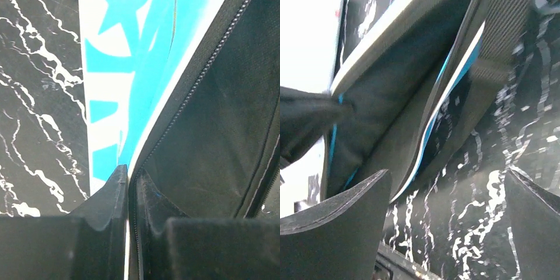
Do you know how far the fingertips are from the bag at <395, 100>?
17.8 cm

